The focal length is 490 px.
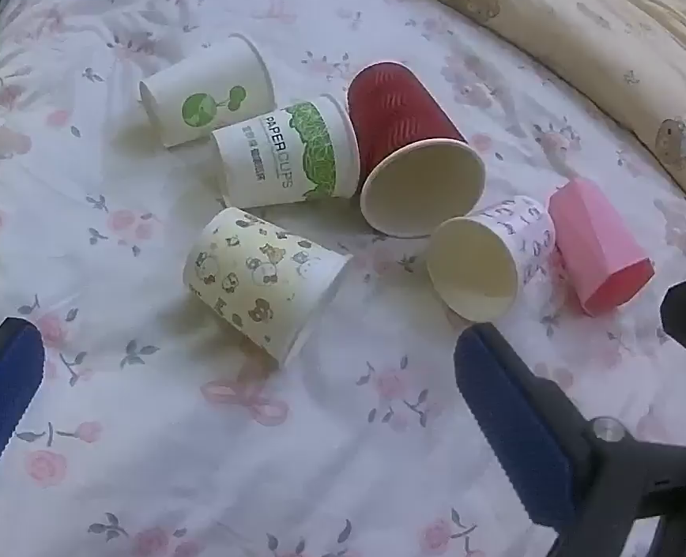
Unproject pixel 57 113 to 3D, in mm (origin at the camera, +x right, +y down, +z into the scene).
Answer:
(-209, -117, 298)

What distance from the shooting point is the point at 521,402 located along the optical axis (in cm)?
8.7

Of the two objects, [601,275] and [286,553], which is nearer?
[286,553]

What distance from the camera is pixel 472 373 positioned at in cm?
10.9

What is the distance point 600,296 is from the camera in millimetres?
331

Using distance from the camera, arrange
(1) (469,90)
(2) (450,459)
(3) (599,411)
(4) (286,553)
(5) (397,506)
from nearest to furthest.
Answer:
(4) (286,553) < (5) (397,506) < (2) (450,459) < (3) (599,411) < (1) (469,90)

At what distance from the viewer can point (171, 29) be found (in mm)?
396

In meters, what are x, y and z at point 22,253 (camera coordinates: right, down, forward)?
(-0.186, -0.008, 0.241)

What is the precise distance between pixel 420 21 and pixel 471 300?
14.22 inches

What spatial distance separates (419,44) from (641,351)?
383 mm

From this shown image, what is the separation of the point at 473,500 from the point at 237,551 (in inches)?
5.25

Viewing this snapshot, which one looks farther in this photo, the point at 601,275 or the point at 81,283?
the point at 601,275

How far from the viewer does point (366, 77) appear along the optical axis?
352mm

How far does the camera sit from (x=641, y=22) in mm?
541

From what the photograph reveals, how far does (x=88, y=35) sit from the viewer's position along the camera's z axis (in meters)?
0.355

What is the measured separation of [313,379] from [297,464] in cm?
5.1

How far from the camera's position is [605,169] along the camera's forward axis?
0.435m
